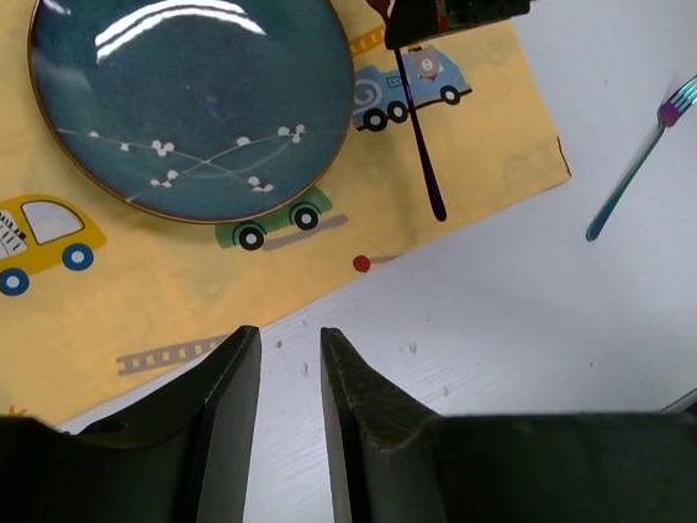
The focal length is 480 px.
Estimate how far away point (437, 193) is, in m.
0.39
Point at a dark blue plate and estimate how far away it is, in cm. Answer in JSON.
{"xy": [196, 96], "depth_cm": 33.8}
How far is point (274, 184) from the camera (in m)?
0.34
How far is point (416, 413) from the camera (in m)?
0.08
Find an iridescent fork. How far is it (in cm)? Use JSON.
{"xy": [674, 109], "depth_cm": 47.2}
